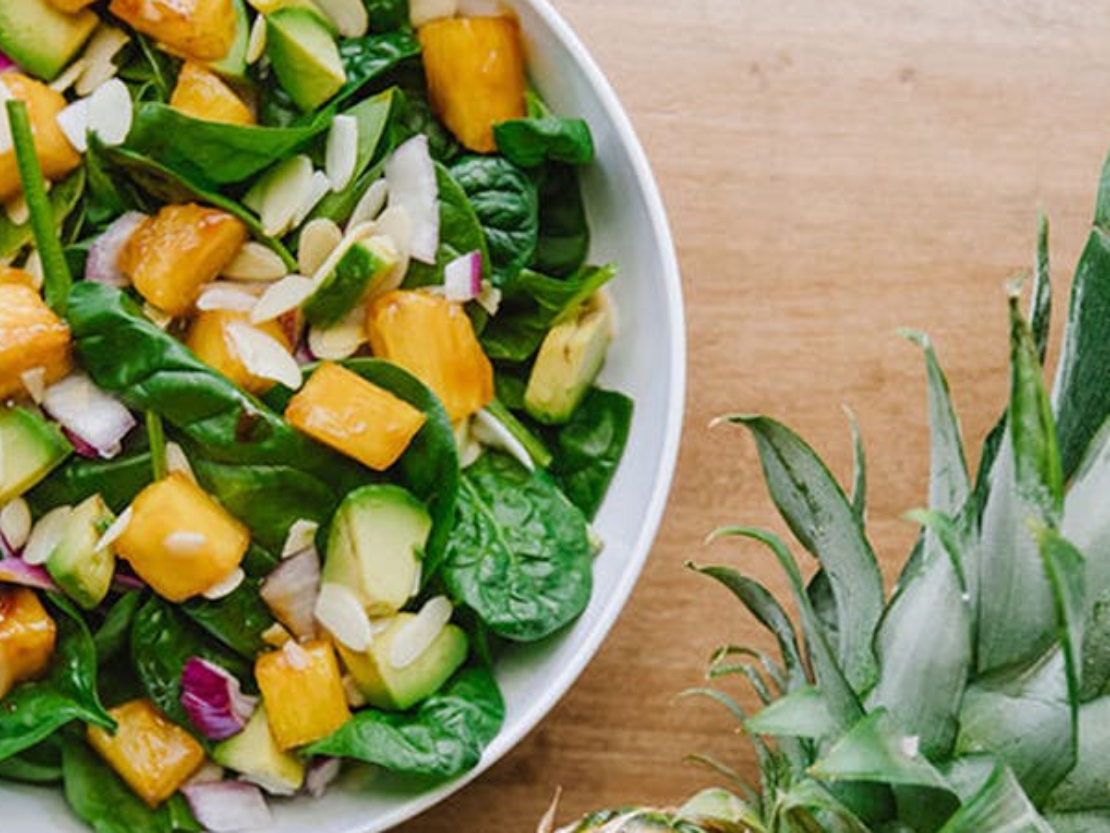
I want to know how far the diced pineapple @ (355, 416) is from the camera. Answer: 55.4 centimeters
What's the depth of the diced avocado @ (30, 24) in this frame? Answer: 56.7 centimeters
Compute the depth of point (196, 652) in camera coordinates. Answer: 57.2 centimeters
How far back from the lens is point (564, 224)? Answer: 58.5 centimeters
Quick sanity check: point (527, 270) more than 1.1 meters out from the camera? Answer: no
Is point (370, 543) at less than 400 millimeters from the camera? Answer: no
